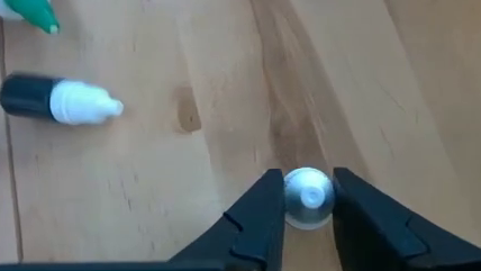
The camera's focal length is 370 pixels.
1. Could you tell me the width of the tiny white-capped bottle near (x=71, y=101)?
0.7 inches
2. The tiny white-capped bottle near (x=71, y=101) — depth?
A: 5.7 inches
B: 11.6 inches
A
3. Please tell me how long the tiny white-capped bottle near (x=71, y=101) is.
A: 1.9 inches
B: 3.9 inches
C: 1.0 inches
A
